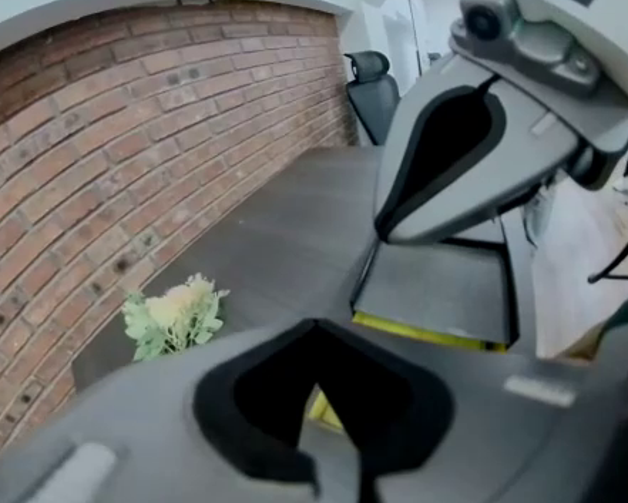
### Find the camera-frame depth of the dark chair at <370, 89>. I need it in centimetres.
85.7 centimetres, roughly.

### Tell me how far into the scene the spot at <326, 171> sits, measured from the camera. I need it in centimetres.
71.0 centimetres from the camera.

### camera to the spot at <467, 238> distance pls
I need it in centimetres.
28.5 centimetres from the camera.

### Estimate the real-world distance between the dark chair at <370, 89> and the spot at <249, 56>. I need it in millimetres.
Roughly 613 millimetres in a straight line.

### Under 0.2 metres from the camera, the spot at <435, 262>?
no

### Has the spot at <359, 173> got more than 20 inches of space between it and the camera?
yes

